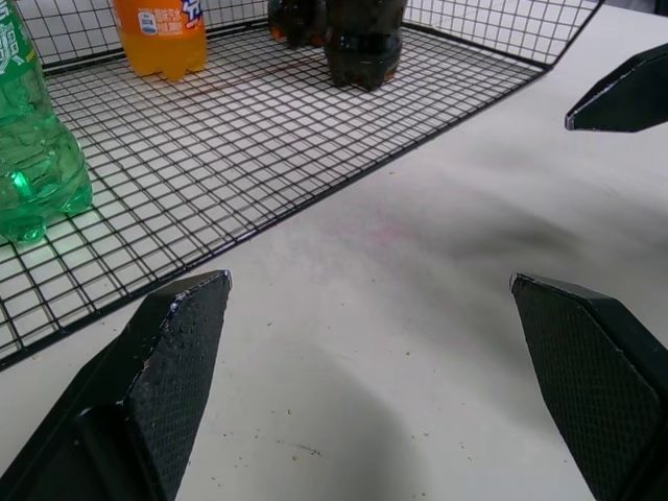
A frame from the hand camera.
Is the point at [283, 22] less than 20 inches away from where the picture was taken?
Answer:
Yes.
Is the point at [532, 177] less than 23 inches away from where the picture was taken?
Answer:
Yes.
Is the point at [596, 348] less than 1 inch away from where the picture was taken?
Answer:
No.
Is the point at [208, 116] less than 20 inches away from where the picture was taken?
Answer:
Yes.
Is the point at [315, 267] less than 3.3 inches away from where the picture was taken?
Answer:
No.
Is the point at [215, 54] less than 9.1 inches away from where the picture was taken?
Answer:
No.
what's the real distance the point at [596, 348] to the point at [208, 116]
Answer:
10.7 inches.
